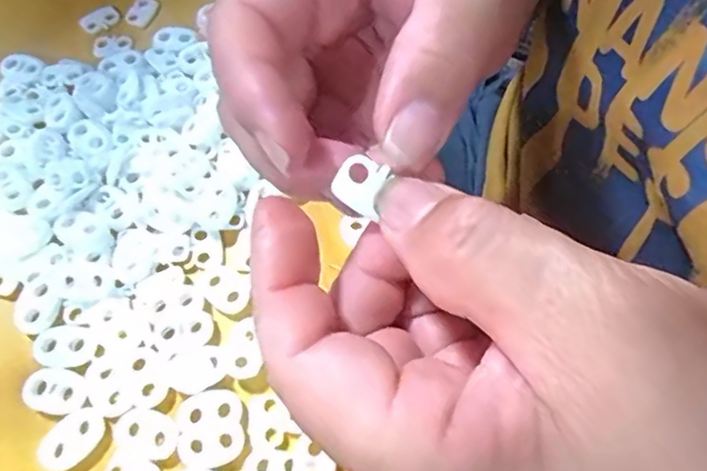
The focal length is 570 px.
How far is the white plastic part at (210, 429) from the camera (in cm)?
20.8
